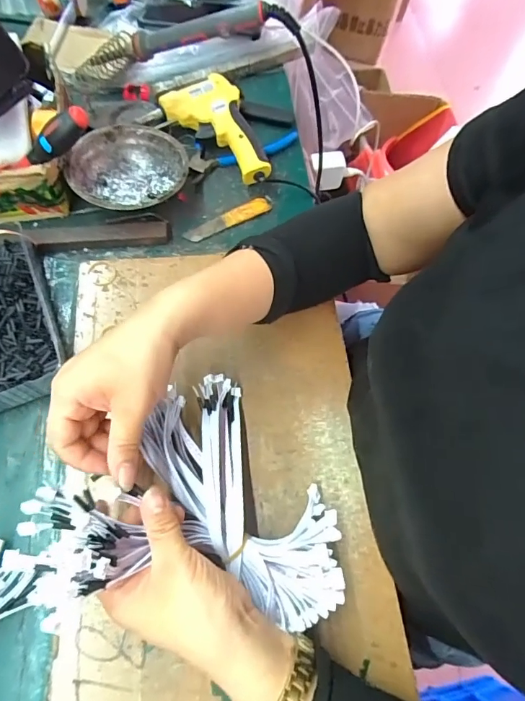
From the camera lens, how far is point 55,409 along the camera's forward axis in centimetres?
26.8

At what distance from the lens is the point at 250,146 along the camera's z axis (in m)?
0.48

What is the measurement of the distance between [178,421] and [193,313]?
0.10m

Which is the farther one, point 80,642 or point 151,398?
point 80,642

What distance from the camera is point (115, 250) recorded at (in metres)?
0.45

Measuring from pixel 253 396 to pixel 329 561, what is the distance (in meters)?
0.14

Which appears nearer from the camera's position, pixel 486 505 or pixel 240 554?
pixel 486 505

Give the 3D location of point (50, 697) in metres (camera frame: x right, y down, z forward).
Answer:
(-0.153, 0.247, 0.302)

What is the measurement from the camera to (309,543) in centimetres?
33.8

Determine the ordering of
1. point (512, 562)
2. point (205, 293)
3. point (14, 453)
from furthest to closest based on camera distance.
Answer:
point (14, 453) > point (205, 293) > point (512, 562)

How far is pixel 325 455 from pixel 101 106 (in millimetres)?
497

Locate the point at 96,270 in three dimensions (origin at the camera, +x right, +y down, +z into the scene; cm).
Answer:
(-17.5, -8.5, 43.7)

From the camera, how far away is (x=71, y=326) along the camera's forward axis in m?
0.41

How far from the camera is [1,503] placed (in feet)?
1.14

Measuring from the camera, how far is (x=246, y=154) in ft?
1.59

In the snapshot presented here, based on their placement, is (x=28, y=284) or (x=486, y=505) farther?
(x=28, y=284)

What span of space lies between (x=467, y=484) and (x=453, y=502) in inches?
0.42

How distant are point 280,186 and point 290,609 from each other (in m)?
0.41

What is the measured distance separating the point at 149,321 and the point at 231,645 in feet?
0.66

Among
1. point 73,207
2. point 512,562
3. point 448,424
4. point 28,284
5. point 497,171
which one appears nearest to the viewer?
point 512,562

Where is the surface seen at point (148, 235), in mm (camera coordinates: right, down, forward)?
(-123, -123, 448)

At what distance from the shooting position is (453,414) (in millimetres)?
219

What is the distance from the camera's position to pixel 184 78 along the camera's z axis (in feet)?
1.78
